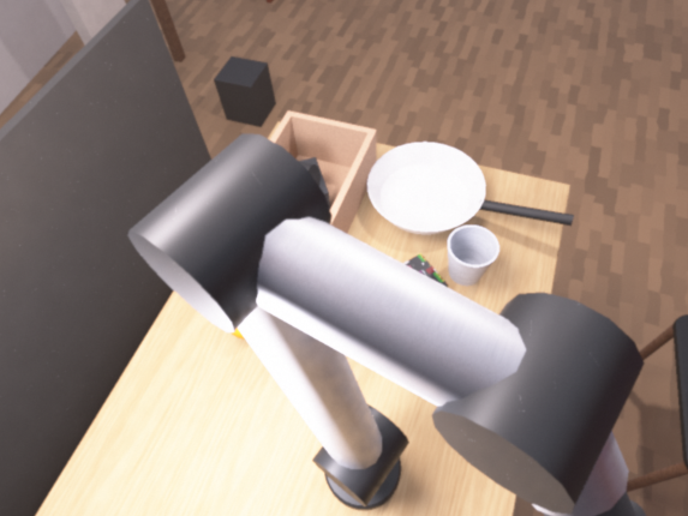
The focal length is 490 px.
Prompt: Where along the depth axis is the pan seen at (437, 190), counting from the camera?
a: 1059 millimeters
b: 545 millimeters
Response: a

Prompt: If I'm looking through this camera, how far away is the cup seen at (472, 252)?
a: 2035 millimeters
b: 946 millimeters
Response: b

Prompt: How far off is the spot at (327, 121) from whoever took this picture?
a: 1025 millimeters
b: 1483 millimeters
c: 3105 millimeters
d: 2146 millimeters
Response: a

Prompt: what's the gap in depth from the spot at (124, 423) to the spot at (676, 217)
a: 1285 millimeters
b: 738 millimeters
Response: a

